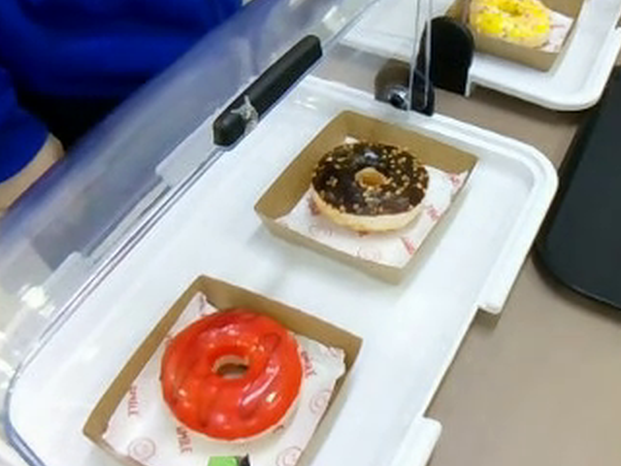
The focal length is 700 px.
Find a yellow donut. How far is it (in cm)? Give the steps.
Pixel: (513, 16)
Edges: (470, 4), (551, 26)
Apparent size = sqrt((551 - 470)**2 + (26 - 4)**2) = 84 px
True size ~ 9.2 cm
Depth = focal length * true size / apparent size = 700 * 9.2 / 84 = 76.7 cm
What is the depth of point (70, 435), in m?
0.430
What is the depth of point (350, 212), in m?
0.541
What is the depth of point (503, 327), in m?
0.512
